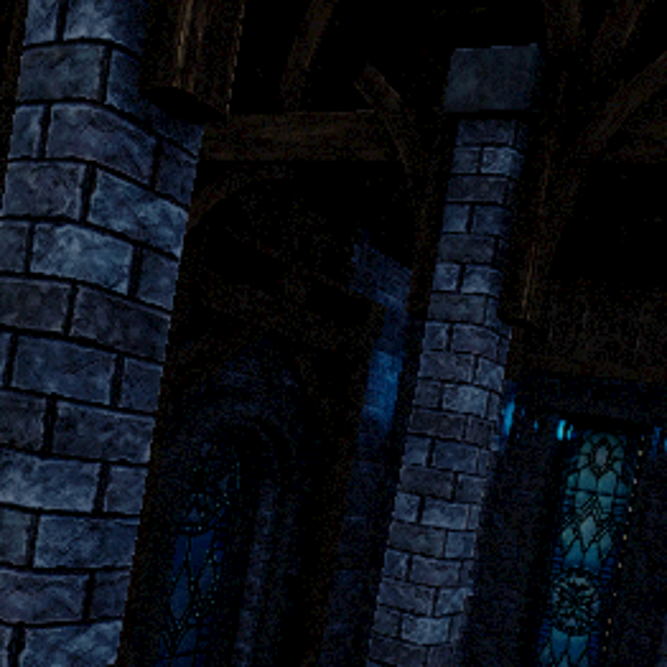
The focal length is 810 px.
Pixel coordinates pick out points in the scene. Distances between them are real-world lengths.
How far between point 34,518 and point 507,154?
4.00 m

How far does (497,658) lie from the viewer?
32.8 ft

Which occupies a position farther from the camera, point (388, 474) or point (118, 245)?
point (388, 474)

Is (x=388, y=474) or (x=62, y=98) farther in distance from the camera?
(x=388, y=474)

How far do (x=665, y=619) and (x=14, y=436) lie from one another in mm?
7936

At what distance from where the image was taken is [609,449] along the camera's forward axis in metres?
10.0

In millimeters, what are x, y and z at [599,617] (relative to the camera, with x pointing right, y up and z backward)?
(3387, -3612, -9560)

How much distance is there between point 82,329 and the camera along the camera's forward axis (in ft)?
10.5

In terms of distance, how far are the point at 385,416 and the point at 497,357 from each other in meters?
5.73

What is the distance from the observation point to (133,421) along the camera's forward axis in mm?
3353

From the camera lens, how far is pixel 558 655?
9.75 metres

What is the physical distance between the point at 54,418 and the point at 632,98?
13.9ft

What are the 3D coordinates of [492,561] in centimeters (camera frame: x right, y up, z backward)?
(212, -304, -1038)

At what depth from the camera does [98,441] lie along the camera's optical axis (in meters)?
3.23

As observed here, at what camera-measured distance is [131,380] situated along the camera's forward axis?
335 centimetres

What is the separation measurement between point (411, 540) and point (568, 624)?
214 inches

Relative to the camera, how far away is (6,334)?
130 inches

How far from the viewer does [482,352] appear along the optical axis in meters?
5.64

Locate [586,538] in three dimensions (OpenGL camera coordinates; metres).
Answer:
(3.28, -2.64, -9.93)

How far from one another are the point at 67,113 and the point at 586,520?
844 cm
